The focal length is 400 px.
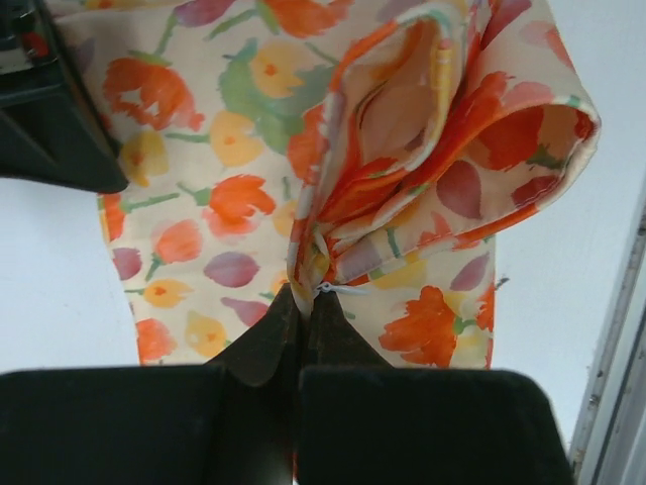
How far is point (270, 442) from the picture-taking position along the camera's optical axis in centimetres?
6.0

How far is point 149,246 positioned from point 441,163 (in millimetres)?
157

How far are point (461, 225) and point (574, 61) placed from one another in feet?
0.387

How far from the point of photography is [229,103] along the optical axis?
186 millimetres

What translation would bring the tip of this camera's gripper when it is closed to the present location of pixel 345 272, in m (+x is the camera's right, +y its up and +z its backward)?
(0.014, 0.006, -0.013)

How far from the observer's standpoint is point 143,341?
233 millimetres

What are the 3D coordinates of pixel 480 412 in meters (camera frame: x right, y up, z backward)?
(0.012, -0.013, -0.031)

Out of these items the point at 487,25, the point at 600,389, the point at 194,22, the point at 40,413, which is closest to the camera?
the point at 40,413

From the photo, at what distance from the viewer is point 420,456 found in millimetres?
29

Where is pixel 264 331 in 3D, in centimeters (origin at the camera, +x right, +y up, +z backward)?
(-1.5, -2.0, -9.5)

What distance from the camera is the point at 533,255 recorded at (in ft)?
0.768

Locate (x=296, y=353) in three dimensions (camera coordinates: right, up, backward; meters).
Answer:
(-0.006, -0.022, -0.082)

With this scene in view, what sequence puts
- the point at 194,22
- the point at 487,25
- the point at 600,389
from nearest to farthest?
the point at 487,25 < the point at 194,22 < the point at 600,389

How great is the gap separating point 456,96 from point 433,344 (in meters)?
0.116

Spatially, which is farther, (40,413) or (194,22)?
(194,22)

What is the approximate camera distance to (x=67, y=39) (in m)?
0.178

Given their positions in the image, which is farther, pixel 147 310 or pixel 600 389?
pixel 600 389

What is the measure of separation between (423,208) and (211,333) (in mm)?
138

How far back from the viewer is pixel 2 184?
22.5 cm

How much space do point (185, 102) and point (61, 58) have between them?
2.10 inches

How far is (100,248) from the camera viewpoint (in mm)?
237

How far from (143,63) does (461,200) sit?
157mm

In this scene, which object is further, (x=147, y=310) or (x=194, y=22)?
(x=147, y=310)

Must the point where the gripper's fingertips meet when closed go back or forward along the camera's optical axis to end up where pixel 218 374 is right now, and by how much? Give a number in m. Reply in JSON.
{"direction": "back", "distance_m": 0.112}

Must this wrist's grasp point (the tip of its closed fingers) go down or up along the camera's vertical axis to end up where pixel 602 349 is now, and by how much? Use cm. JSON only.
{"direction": "down", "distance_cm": 5.0}

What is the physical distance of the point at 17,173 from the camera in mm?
171

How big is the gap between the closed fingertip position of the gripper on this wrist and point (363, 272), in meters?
0.026
